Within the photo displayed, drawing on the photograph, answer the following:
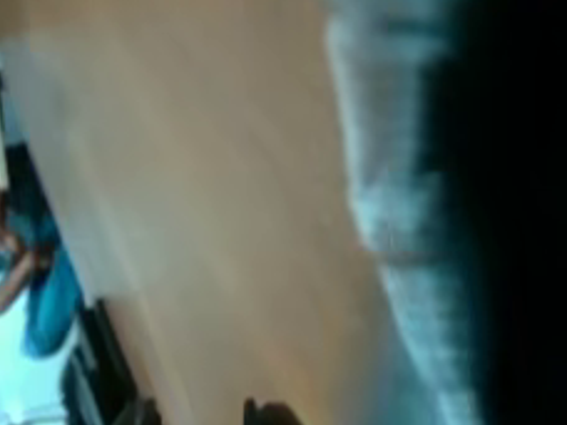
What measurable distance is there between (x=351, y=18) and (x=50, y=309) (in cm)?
215.8

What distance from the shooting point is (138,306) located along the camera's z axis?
424 millimetres

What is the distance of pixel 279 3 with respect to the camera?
0.638ft

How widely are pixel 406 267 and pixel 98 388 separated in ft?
1.170

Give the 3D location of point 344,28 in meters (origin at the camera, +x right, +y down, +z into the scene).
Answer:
(0.013, -0.039, 0.168)

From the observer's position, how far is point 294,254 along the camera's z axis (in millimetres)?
224

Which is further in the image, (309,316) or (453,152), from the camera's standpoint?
(309,316)

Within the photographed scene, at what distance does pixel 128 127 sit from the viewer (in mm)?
355

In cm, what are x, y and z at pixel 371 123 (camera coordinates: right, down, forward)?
(1.8, -1.9, 16.7)

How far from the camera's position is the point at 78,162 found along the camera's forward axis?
491 millimetres

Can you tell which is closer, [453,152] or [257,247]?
[453,152]

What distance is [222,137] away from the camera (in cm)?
25.3

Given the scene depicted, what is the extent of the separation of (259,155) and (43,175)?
45.8cm

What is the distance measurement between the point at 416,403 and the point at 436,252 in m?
0.041

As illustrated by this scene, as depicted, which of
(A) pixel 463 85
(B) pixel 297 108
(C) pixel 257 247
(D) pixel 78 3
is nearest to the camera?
(A) pixel 463 85

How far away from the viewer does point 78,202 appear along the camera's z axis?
1.718ft

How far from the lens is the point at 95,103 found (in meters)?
0.409

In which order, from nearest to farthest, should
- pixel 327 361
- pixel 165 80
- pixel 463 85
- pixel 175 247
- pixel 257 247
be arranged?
pixel 463 85 → pixel 327 361 → pixel 257 247 → pixel 165 80 → pixel 175 247

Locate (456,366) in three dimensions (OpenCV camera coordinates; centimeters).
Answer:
(3.3, 2.9, 16.1)

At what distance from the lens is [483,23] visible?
0.129m

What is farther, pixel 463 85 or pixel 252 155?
pixel 252 155

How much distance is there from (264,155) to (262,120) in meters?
0.010

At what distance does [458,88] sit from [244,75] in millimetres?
96
